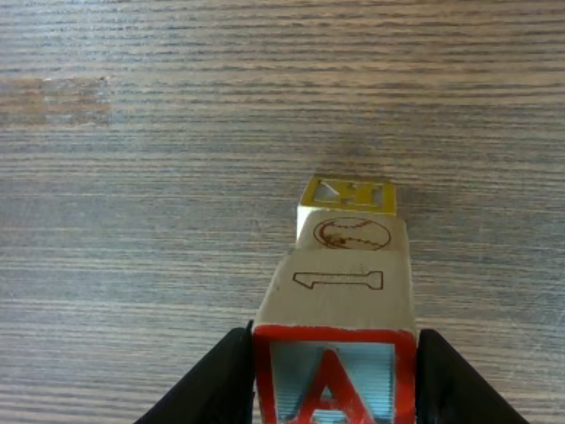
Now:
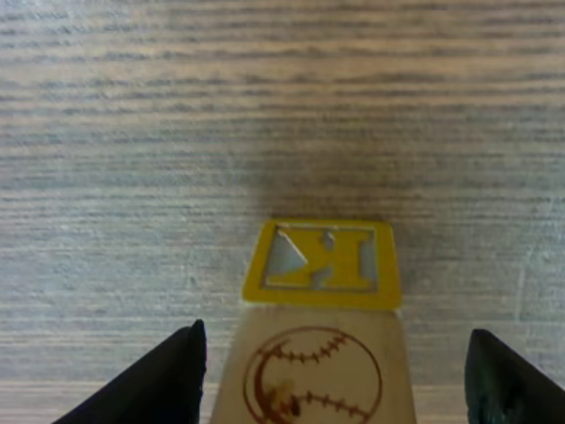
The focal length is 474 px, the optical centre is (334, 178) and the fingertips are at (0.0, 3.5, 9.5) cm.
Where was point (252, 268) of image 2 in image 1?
[305, 195]
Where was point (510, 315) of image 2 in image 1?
[475, 258]
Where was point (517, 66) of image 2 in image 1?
[468, 79]
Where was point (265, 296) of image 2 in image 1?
[315, 204]
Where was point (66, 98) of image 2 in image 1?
[194, 93]
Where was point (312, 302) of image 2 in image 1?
[338, 207]
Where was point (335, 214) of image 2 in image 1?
[355, 175]
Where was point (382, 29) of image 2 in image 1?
[386, 56]
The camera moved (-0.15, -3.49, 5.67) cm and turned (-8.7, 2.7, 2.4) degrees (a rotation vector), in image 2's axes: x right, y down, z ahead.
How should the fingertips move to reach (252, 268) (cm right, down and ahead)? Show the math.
Same point in image 1: (305, 195)
Lens distortion: small
Corrected for the turn = (305, 195) rotated by (8.7, -2.7, -2.4) degrees = (281, 124)
Disparity in y = 124 - 268 = -144 px
Pixels from centre = 124 - 178 = -54 px
Depth = (focal length * move down - pixels from centre * move ahead) / disparity = (474 * (-3.49) - (-54) * 5.67) / (-144) = (-1654.26 - (-306.18)) / (-144) = -1348.08 / (-144) = 9.4 cm
Right of the camera = (x - centre x) * depth / focal length = (252 - 334) * 9.4 / 474 = -1.6 cm
Down from the camera = (y - centre y) * depth / focal length = (268 - 178) * 9.4 / 474 = 1.8 cm
From the fingertips = (right, down, depth) - fingertips = (-1.6, 1.8, 9.4) - (0.0, 3.5, 9.5) = (-1.6, -1.7, -0.1) cm
Is that point where the fingertips would close? maybe
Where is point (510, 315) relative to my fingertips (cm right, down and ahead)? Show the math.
Same point in image 1: (475, 258)
Lens distortion: small
Corrected for the turn = (475, 258) rotated by (8.7, -2.7, -2.4) degrees = (451, 179)
Disparity in y = 179 - 315 = -136 px
Pixels from centre = 179 - 178 = 1 px
Depth = (focal length * move down - pixels from centre * move ahead) / disparity = (474 * (-3.49) - 1 * 5.67) / (-136) = (-1654.26 - 5.67) / (-136) = -1659.93 / (-136) = 12.2 cm
Right of the camera = (x - centre x) * depth / focal length = (510 - 334) * 12.2 / 474 = 4.5 cm
Down from the camera = (y - centre y) * depth / focal length = (315 - 178) * 12.2 / 474 = 3.5 cm
From the fingertips = (right, down, depth) - fingertips = (4.5, 3.5, 12.2) - (0.0, 3.5, 9.5) = (4.5, 0.0, 2.7) cm
Is that point where the fingertips would close? no
